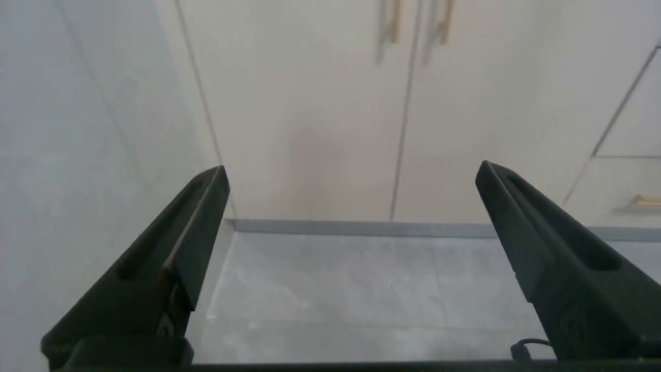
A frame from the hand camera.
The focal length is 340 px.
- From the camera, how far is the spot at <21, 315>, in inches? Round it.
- Around 13 inches.
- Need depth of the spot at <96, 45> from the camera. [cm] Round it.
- Around 43 centimetres.
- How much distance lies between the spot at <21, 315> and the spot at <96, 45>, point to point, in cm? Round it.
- Around 34 centimetres.
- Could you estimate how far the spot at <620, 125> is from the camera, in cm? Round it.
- Around 67 centimetres.
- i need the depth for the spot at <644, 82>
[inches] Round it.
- Around 24 inches.
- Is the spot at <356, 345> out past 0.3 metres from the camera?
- Yes.
